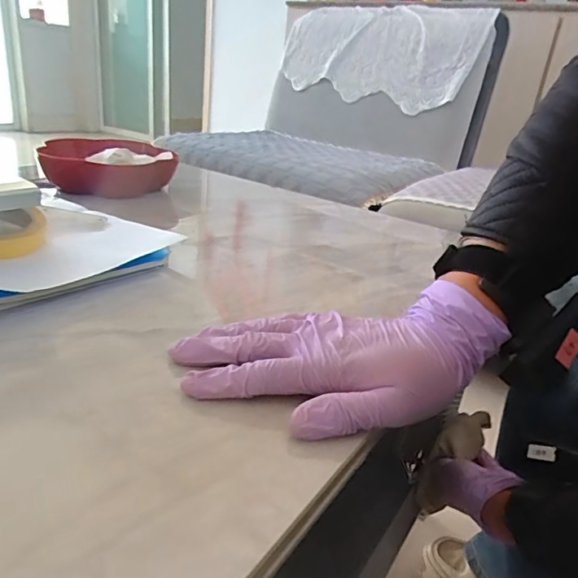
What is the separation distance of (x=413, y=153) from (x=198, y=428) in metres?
1.625

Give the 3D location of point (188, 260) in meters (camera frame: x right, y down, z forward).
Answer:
(-0.095, -0.027, 0.456)

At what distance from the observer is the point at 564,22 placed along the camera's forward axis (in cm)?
202.6

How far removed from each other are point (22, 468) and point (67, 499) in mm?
29

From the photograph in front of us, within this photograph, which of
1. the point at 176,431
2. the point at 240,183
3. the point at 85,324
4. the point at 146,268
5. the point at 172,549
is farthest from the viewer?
the point at 240,183

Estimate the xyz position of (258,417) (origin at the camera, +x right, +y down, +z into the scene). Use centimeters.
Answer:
(-1.6, 6.8, 25.7)

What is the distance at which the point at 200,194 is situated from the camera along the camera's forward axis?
2.237ft

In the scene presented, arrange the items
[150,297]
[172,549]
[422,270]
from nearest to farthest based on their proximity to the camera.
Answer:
[172,549] → [150,297] → [422,270]

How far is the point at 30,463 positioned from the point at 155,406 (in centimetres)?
6.3

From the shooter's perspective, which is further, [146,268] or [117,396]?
[146,268]

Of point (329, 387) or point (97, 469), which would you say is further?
point (329, 387)

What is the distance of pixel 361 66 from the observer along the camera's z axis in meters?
1.740

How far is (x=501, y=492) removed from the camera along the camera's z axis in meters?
0.421

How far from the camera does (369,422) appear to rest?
0.806ft

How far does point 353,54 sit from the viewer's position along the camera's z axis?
1752 millimetres

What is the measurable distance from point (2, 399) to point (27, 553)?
10.0 centimetres

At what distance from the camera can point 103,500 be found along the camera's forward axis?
201mm

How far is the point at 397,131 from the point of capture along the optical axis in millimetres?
1678

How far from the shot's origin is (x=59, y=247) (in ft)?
1.306

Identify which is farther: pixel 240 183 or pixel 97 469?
pixel 240 183

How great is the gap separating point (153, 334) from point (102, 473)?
123 millimetres

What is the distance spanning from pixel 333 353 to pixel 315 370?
1.5 cm

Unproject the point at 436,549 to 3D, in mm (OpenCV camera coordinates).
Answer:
(197, 347, 644)
